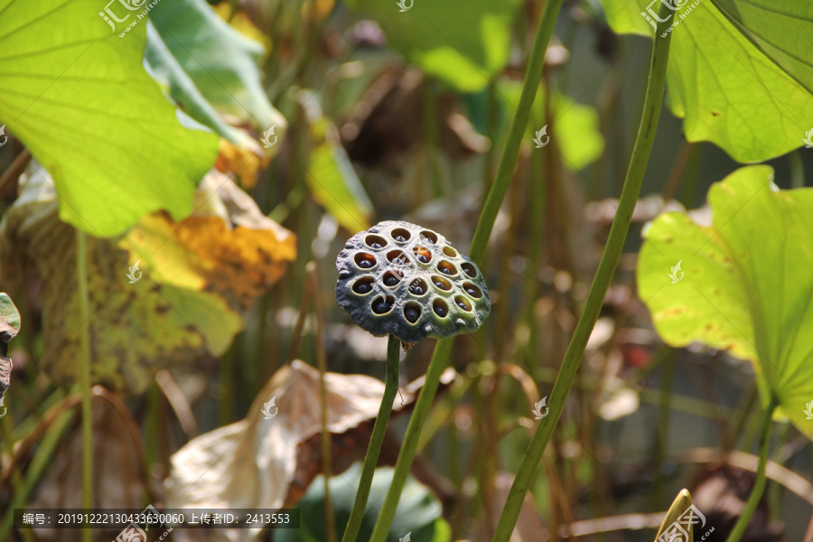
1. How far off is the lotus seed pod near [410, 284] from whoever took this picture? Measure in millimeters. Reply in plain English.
The distance from the camera to the lotus seed pod near [410, 284] is 555mm.
